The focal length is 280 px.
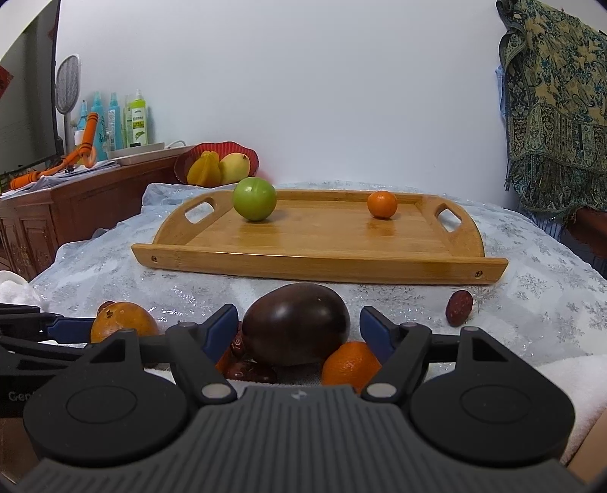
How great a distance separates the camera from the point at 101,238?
406mm

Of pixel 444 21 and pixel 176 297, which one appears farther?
pixel 444 21

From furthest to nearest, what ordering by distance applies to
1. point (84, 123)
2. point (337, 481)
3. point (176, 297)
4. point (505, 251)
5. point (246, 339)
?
point (84, 123), point (505, 251), point (176, 297), point (246, 339), point (337, 481)

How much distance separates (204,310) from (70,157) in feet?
2.261

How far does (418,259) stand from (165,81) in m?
0.962

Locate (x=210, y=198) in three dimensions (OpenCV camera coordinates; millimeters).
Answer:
(-142, -69, 425)

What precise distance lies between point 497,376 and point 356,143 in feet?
2.478

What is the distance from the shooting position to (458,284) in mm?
230

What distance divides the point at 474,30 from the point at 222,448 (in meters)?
0.949

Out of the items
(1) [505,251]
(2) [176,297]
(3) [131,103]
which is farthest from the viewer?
(3) [131,103]

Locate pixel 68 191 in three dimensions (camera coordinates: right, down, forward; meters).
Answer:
(-0.426, -0.094, 0.381)

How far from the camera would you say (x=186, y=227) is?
33.9 centimetres

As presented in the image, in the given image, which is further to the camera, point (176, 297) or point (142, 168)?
point (142, 168)

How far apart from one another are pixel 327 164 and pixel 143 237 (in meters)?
0.547

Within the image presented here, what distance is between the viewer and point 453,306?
19.0 centimetres

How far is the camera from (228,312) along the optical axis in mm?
135

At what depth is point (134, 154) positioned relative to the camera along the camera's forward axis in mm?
591

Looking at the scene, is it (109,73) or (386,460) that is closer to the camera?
(386,460)

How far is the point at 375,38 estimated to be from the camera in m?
0.606

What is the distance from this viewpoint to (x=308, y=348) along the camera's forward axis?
0.145m

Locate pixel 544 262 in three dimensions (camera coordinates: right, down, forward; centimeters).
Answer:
(31.5, 2.6, 26.5)

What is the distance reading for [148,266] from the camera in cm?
28.1

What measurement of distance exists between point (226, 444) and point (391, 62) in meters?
0.828
